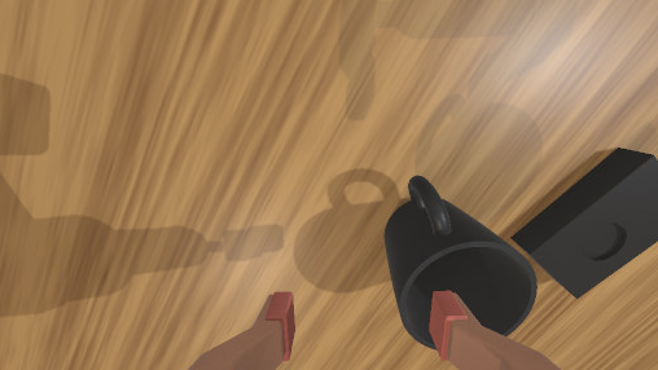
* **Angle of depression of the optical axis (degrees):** 72
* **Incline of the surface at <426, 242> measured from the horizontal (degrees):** 87
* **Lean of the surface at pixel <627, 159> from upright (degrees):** 0
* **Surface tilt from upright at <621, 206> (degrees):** 90
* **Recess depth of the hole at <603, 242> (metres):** 0.005
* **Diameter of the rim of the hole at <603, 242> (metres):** 0.033
